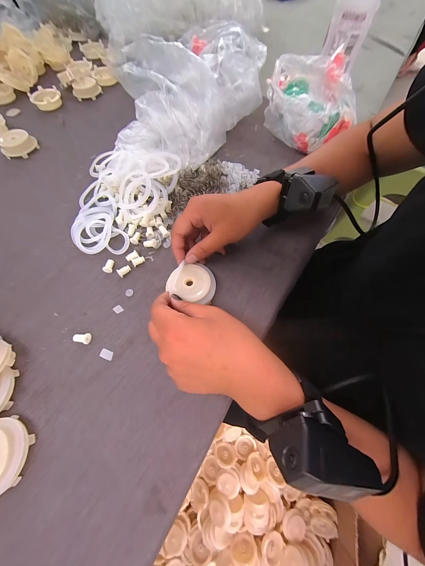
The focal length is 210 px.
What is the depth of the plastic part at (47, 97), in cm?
43.3
